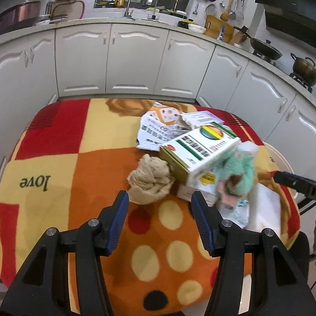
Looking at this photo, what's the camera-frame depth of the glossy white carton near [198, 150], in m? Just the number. 0.165
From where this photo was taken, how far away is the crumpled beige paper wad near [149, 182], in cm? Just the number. 16.1
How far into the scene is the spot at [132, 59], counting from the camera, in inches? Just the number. 40.4
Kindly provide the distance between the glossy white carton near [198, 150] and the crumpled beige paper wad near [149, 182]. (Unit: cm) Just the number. 6.4
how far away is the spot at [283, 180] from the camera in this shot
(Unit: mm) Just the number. 161
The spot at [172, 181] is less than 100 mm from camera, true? No
